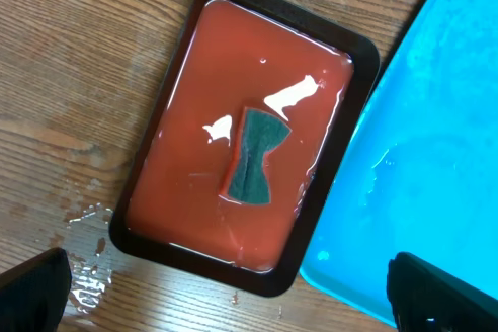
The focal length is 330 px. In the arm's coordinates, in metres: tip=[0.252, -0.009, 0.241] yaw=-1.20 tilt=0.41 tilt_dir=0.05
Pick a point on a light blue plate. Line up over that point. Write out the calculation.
Light blue plate: pixel (441, 194)
Going straight down, the gripper lands at: (197, 167)
Error right in the picture ≈ 0.280 m
Error up in the picture ≈ -0.035 m
Picture right, in the arm's axes = (cos(yaw), sin(yaw)) = (cos(-1.20), sin(-1.20)) = (0.362, -0.932)
Picture up, in the arm's axes = (-sin(yaw), cos(yaw)) = (0.932, 0.362)
Move = error right × picture right + error up × picture up = 0.280 × (0.362, -0.932) + (-0.035) × (0.932, 0.362) = (0.069, -0.274) m
New position = tip + move = (0.252, -0.009) + (0.069, -0.274) = (0.321, -0.283) m
Length of the move = √(0.069² + (-0.274)²) = 0.283 m
Lined up already (within 0.02 m)? 0.283 ≥ 0.02, so no
